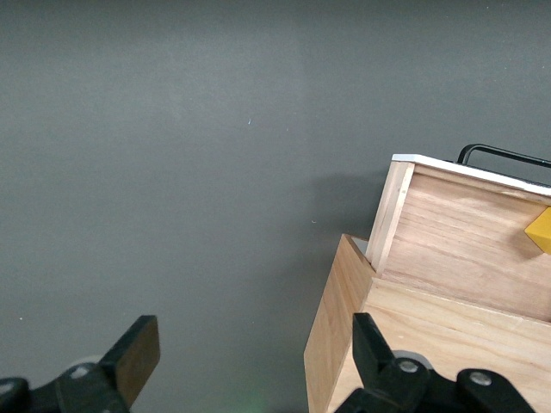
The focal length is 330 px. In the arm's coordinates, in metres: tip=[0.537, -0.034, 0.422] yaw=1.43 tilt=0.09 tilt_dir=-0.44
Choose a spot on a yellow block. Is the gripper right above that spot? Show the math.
Yellow block: pixel (538, 230)
Going straight down, the gripper lands at: (279, 202)
Error right in the image ≈ 0.346 m
Error up in the image ≈ -0.021 m
Image right, in the arm's axes = (cos(yaw), sin(yaw)) = (cos(1.43), sin(1.43)) = (0.140, 0.990)
Image up, in the arm's axes = (-sin(yaw), cos(yaw)) = (-0.990, 0.140)
Move = error right × image right + error up × image up = 0.346 × (0.140, 0.990) + (-0.021) × (-0.990, 0.140) = (0.069, 0.340) m
Target = tip + move = (0.537, -0.034) + (0.069, 0.340) = (0.606, 0.306) m
Distance to move = √(0.069² + 0.340²) = 0.347 m
Lined up (within 0.02 m)? 0.347 ≥ 0.02, so no
